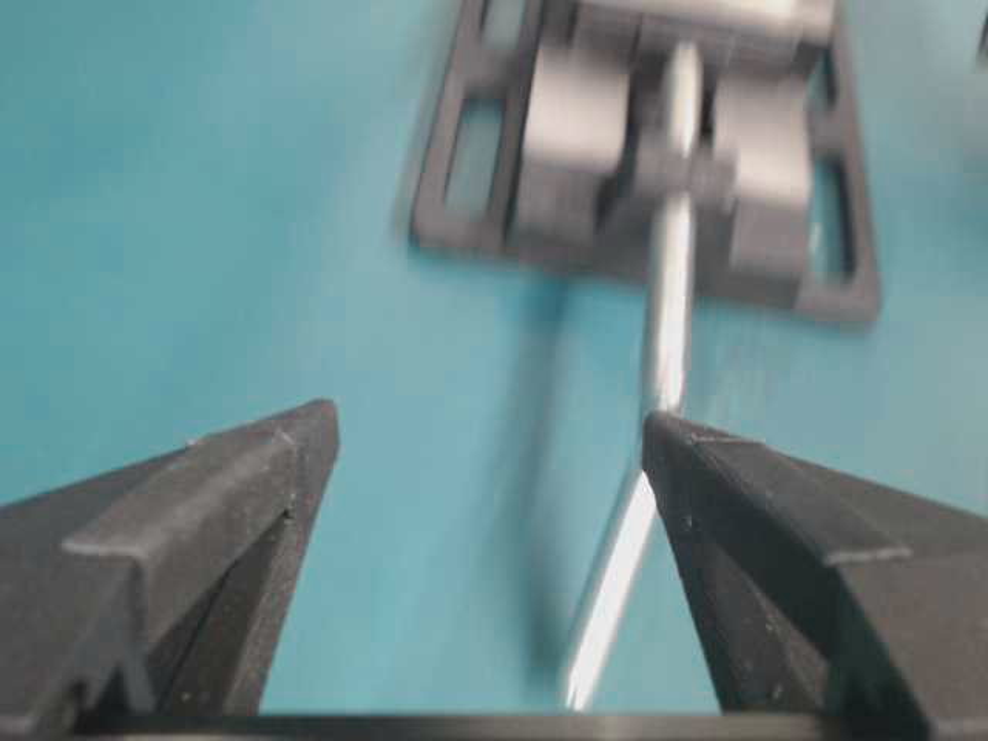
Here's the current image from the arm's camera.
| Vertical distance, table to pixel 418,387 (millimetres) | 0 |
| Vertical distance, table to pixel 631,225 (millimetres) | 32 |
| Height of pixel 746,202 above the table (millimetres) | 28 |
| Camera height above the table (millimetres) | 259 |
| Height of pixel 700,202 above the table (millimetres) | 48 |
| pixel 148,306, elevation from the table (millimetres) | 0 |
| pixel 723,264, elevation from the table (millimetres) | 23 |
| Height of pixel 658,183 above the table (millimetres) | 51 |
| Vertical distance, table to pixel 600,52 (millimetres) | 32 |
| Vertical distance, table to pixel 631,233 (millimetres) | 29 |
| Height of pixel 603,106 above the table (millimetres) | 28 |
